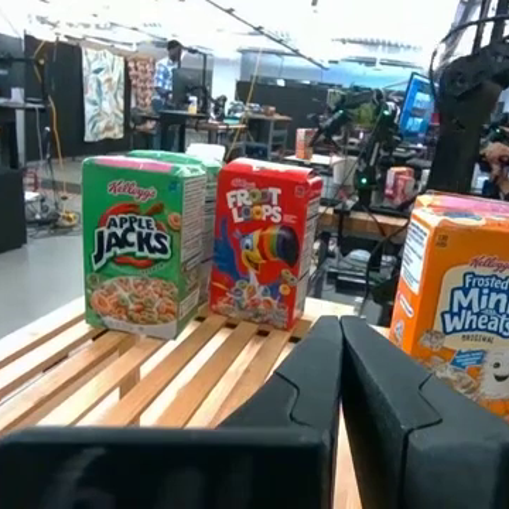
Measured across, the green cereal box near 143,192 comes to 81 mm.
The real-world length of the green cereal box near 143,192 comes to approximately 124 mm.
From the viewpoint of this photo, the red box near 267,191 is 345 mm away.
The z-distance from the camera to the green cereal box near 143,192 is 305 mm.
